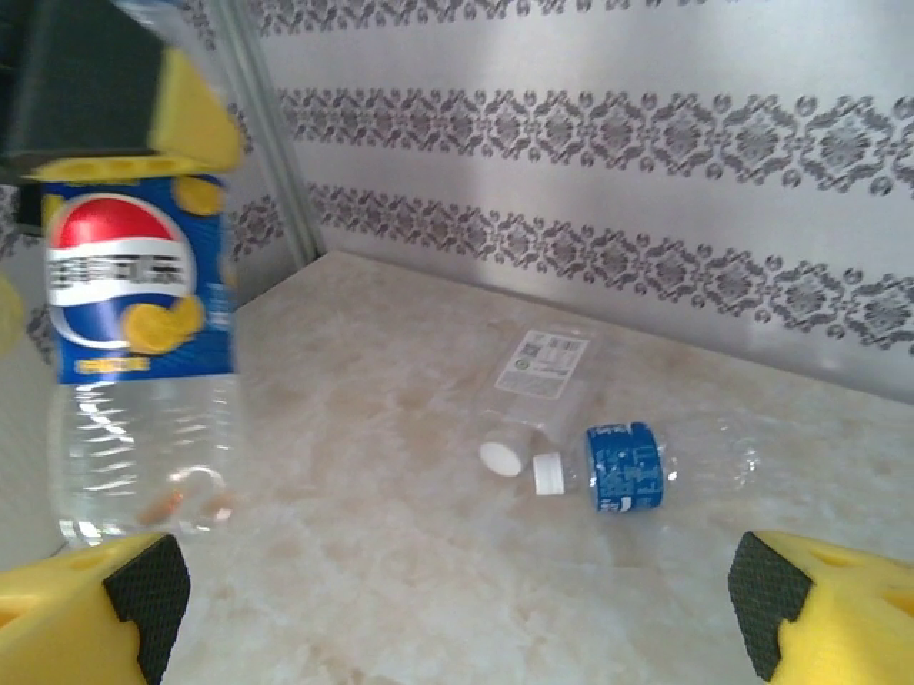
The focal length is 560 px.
Robot self-check: advance 59cm in gripper direction; still short of the white cap at (547, 464)? Reply YES or NO. NO.
can u tell if the white cap at (547, 464) is left or right of gripper Right.
